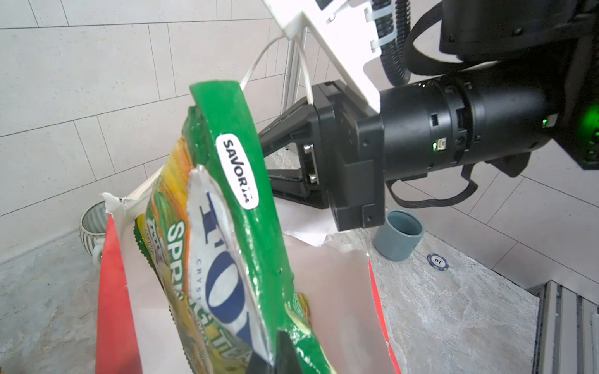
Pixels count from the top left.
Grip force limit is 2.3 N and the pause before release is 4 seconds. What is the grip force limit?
2.3 N
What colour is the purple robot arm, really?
black
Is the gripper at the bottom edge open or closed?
closed or nearly closed
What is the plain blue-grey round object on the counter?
a cup
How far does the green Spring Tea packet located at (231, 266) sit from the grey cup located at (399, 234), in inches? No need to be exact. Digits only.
19
